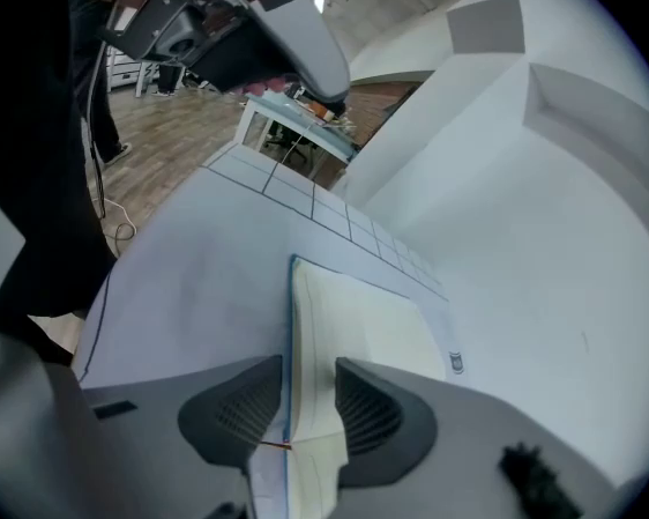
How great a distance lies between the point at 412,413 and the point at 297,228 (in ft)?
0.62

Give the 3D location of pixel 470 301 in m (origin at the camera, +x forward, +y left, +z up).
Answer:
(0.387, -0.391, -0.104)

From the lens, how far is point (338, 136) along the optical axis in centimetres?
90.8

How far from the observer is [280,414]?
0.299 feet

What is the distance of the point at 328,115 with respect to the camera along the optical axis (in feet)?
3.67

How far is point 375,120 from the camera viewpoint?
3.968 ft

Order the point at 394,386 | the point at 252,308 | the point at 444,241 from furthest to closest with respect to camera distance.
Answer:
the point at 444,241
the point at 252,308
the point at 394,386

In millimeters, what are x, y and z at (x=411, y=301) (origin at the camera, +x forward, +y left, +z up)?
(285, -153, -71)

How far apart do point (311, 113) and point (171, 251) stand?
4.384ft

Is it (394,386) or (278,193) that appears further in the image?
(278,193)

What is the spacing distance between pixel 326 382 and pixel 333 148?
38.98 inches

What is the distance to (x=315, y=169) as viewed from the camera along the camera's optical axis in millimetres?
2092

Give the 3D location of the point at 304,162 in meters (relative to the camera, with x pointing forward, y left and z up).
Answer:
(2.344, 0.274, 1.409)

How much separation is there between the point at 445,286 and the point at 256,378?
0.56 m

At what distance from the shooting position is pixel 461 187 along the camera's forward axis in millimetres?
504

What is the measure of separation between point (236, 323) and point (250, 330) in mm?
11

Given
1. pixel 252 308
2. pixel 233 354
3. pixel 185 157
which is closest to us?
pixel 233 354

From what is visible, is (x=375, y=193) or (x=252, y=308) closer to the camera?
(x=252, y=308)

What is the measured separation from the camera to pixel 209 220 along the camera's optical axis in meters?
0.13

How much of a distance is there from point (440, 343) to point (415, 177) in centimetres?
48.8

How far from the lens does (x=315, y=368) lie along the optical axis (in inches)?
4.75

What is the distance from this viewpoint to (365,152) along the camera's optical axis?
76.0 centimetres

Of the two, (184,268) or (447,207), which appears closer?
(184,268)
